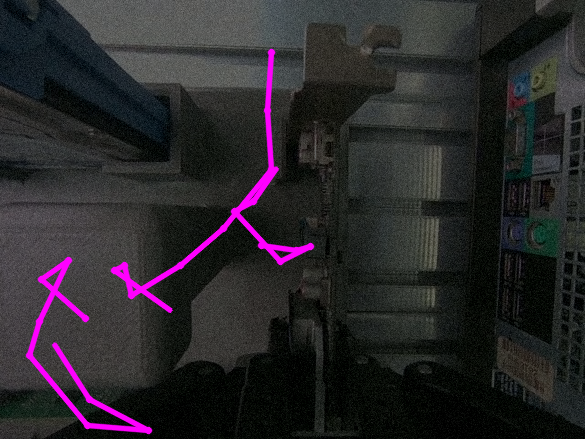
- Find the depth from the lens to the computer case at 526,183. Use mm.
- 168 millimeters
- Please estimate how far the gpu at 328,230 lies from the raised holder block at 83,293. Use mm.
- 91 millimeters
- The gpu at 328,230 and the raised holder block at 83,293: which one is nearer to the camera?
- the raised holder block
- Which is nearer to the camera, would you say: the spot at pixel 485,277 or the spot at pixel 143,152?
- the spot at pixel 143,152
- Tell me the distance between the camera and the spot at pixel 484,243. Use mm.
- 186 millimeters
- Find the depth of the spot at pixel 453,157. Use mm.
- 200 millimeters
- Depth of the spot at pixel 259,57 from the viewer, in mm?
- 196 millimeters
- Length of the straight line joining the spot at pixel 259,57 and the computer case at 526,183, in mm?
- 149 millimeters
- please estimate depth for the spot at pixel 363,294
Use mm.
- 202 millimeters
